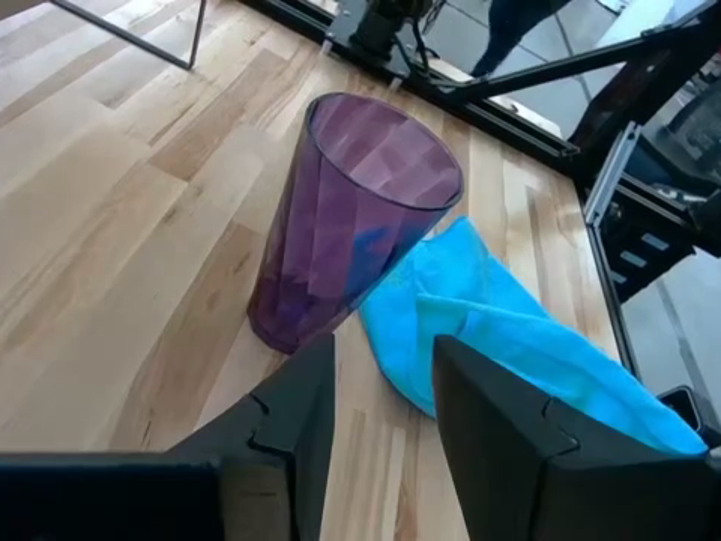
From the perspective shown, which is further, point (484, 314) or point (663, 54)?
point (663, 54)

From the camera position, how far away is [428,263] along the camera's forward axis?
0.448 meters

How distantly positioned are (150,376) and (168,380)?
11 millimetres

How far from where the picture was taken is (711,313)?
2678 mm

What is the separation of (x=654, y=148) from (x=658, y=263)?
1.752 meters

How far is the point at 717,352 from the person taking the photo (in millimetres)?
2442

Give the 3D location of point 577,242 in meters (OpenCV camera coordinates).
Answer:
(0.279, -0.036, 0.633)

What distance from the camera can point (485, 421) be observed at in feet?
0.248

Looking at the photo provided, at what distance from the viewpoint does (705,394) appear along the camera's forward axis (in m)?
2.153

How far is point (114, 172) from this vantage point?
0.373 metres

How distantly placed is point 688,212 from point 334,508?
79.4 cm

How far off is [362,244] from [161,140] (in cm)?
26.4

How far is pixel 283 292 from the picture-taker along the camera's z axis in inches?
11.70

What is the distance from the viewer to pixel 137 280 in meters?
0.320

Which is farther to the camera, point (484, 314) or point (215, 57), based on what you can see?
point (215, 57)

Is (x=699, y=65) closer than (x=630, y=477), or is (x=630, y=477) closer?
(x=630, y=477)

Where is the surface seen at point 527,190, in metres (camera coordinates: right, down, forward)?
(0.228, -0.109, 0.670)

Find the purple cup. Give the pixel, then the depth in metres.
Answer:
[346,211], 0.235 metres
